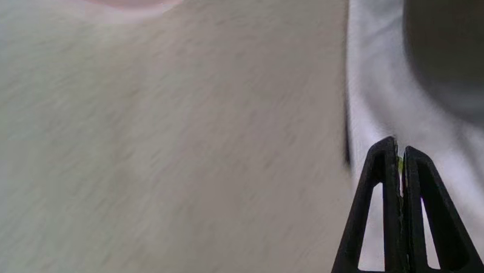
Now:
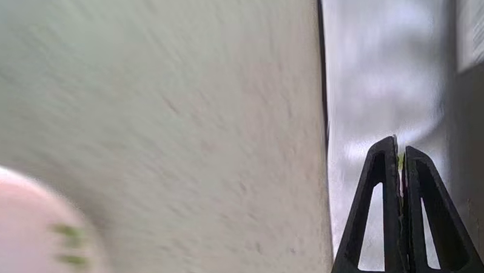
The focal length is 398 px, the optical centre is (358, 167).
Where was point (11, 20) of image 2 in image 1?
out of view
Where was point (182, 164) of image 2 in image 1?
out of view
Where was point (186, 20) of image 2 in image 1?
out of view
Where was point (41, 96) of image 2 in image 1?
out of view
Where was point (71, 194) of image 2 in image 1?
out of view
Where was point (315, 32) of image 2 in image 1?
out of view
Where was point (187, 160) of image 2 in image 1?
out of view
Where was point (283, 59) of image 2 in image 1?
out of view
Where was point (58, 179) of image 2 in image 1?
out of view
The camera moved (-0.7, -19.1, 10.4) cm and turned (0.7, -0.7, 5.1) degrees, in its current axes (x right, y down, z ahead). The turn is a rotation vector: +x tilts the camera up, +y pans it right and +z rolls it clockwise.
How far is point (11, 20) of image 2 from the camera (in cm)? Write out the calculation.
Match in image 1: out of view, so can't triangulate
Depth by eye ≈ 20.2 cm
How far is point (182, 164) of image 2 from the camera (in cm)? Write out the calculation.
Match in image 1: out of view, so can't triangulate
Depth by eye ≈ 23.0 cm
